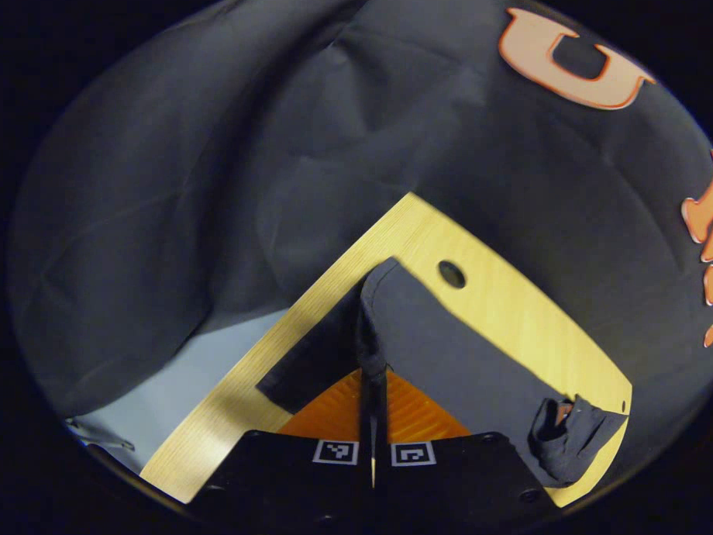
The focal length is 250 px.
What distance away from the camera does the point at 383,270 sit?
0.29 m

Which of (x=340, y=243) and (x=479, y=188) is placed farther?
(x=340, y=243)

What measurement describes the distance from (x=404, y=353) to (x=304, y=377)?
0.10 metres

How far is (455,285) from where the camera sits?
0.33m

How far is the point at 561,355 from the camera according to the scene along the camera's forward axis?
32.2 cm

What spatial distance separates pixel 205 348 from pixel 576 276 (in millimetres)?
1268

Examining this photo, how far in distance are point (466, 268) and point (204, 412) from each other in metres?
0.40

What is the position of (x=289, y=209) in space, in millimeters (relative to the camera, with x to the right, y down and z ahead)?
(-175, -169, 611)

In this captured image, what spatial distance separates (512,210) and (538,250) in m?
0.10

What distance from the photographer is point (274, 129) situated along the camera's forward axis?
0.42 metres

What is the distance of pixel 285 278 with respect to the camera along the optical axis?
0.83 meters

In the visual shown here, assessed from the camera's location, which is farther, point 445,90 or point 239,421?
point 445,90

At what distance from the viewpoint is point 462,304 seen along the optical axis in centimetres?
31.4

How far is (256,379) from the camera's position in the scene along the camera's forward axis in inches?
7.12

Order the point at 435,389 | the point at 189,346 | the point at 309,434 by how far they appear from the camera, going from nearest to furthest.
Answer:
the point at 309,434
the point at 435,389
the point at 189,346

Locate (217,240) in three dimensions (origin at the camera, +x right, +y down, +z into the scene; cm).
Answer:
(-37.6, -8.3, 59.2)

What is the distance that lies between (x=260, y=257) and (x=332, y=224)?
0.28 meters

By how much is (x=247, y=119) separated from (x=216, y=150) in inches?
3.50

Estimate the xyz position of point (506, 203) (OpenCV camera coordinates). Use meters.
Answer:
(0.265, -0.133, 0.372)

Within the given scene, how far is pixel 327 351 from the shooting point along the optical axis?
0.21 meters

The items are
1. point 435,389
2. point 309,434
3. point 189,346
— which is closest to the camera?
point 309,434

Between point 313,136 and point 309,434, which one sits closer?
point 309,434

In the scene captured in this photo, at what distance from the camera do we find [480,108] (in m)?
0.28
